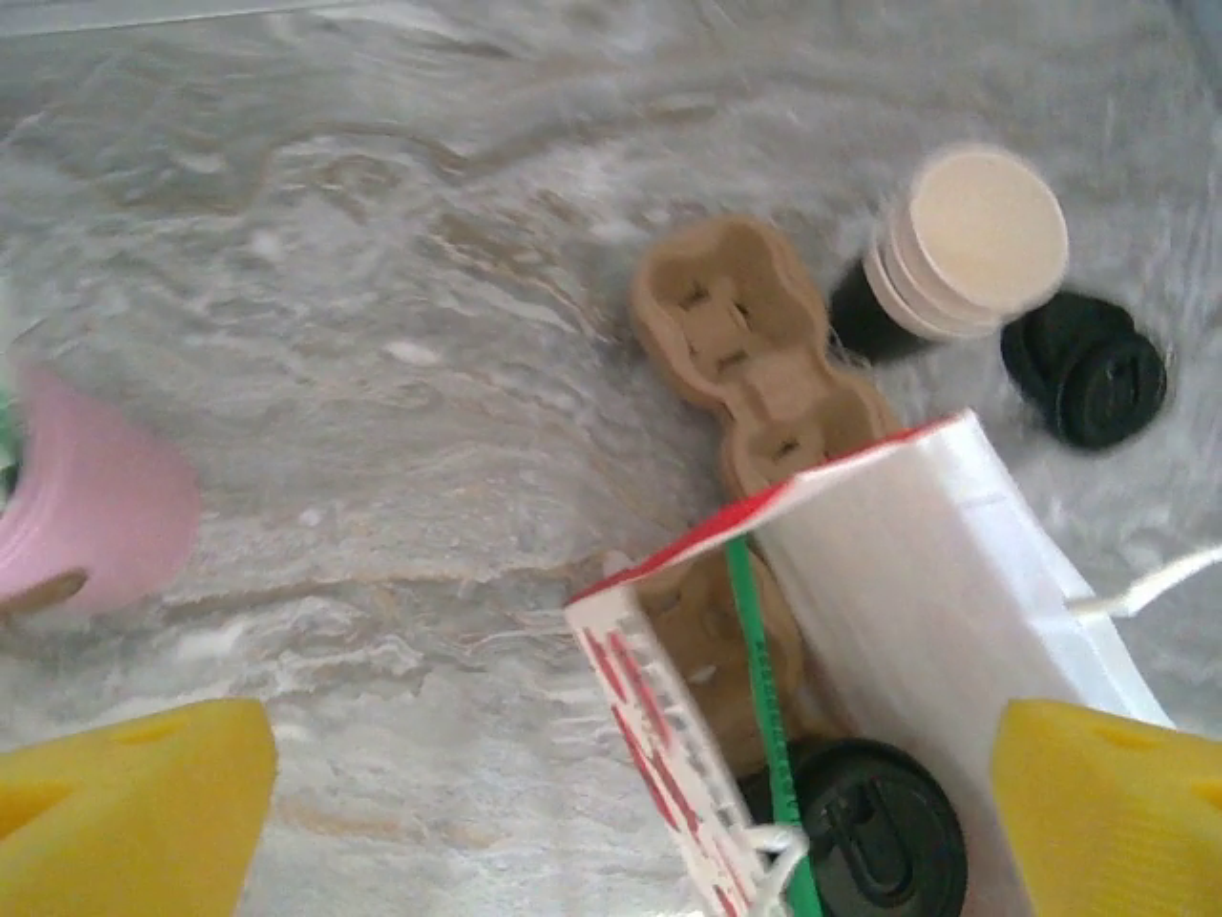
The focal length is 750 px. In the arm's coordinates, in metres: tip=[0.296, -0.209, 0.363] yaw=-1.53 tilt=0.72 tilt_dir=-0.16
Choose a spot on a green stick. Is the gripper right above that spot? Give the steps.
Green stick: at (760, 707)
Spot straight below the gripper: (528, 677)
Offset right in the image ≈ 0.102 m
Offset up in the image ≈ -0.012 m
Image right, in the arm's axes = (cos(yaw), sin(yaw)) = (cos(-1.53), sin(-1.53)) = (0.041, -0.999)
Image up, in the arm's axes = (-sin(yaw), cos(yaw)) = (0.999, 0.041)
Move = offset right × image right + offset up × image up = 0.102 × (0.041, -0.999) + (-0.012) × (0.999, 0.041) = (-0.008, -0.102) m
Goal = tip + move = (0.296, -0.209) + (-0.008, -0.102) = (0.288, -0.311) m
Distance to move = √((-0.008)² + (-0.102)²) = 0.102 m
Lined up (within 0.02 m)? 0.102 ≥ 0.02, so no
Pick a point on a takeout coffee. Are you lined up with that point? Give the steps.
Takeout coffee: at (883, 830)
Spot straight below the gripper: (528, 677)
Offset right in the image ≈ 0.142 m
Offset up in the image ≈ -0.059 m
Image right, in the arm's axes = (cos(yaw), sin(yaw)) = (cos(-1.53), sin(-1.53)) = (0.041, -0.999)
Image up, in the arm's axes = (-sin(yaw), cos(yaw)) = (0.999, 0.041)
Move = offset right × image right + offset up × image up = 0.142 × (0.041, -0.999) + (-0.059) × (0.999, 0.041) = (-0.053, -0.144) m
Goal = tip + move = (0.296, -0.209) + (-0.053, -0.144) = (0.243, -0.353) m
Distance to move = √((-0.053)² + (-0.144)²) = 0.153 m
Lined up (within 0.02 m)? 0.153 ≥ 0.02, so no
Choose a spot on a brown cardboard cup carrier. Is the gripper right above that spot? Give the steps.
Brown cardboard cup carrier: at (741, 363)
Spot straight below the gripper: (528, 677)
Offset right in the image ≈ 0.118 m
Offset up in the image ≈ 0.177 m
Image right, in the arm's axes = (cos(yaw), sin(yaw)) = (cos(-1.53), sin(-1.53)) = (0.041, -0.999)
Image up, in the arm's axes = (-sin(yaw), cos(yaw)) = (0.999, 0.041)
Move = offset right × image right + offset up × image up = 0.118 × (0.041, -0.999) + 0.177 × (0.999, 0.041) = (0.182, -0.111) m
Goal = tip + move = (0.296, -0.209) + (0.182, -0.111) = (0.478, -0.320) m
Distance to move = √(0.182² + (-0.111)²) = 0.213 m
Lined up (within 0.02 m)? 0.213 ≥ 0.02, so no
